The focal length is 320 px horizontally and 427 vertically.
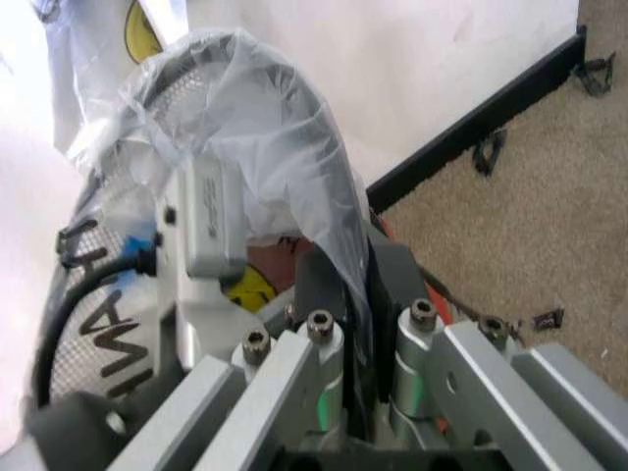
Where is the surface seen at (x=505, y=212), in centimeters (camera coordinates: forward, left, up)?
(46.2, -28.6, 3.0)

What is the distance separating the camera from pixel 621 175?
16.16 inches

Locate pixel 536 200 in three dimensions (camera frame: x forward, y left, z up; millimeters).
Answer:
(447, -321, 42)

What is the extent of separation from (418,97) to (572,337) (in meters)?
0.306

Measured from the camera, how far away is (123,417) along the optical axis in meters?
0.093

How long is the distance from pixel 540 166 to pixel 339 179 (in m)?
0.491

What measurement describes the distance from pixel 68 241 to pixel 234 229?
11.2 centimetres

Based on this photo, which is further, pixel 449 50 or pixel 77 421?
pixel 449 50

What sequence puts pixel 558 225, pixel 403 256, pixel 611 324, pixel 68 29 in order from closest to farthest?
pixel 403 256 < pixel 68 29 < pixel 611 324 < pixel 558 225

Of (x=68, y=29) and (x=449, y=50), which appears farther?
(x=449, y=50)

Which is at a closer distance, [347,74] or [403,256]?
[403,256]

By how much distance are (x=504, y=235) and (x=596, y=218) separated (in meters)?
0.102

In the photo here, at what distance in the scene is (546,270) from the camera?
399 millimetres

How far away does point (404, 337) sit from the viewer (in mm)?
87

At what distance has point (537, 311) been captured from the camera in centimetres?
38.3

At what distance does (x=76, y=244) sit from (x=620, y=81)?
691 millimetres

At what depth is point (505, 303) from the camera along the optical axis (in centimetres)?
40.4

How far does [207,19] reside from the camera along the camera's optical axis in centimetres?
35.4

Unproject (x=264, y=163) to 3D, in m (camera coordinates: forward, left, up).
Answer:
(0.126, 0.018, 0.023)

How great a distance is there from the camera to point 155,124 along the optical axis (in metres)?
0.149

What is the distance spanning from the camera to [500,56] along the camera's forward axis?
0.482 meters

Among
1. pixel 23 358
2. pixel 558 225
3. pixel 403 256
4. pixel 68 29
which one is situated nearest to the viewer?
pixel 403 256

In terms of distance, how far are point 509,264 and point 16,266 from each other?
707 millimetres
